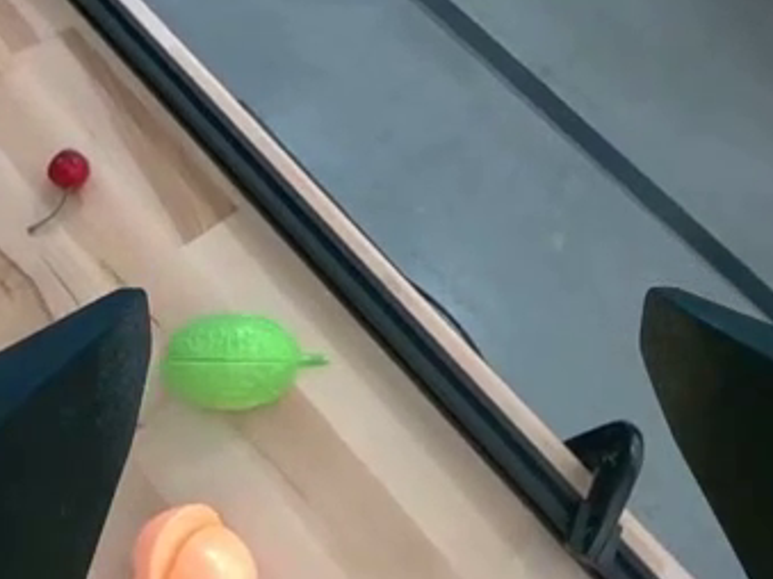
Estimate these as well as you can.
Looking through the wrist camera, the vertical separation between the gripper's forward line and the green fruit is one hundred forty-nine millimetres down.
The axial distance from the jaws to the green fruit is two hundred thirteen millimetres.
To line up with the green fruit, the gripper must shift left.
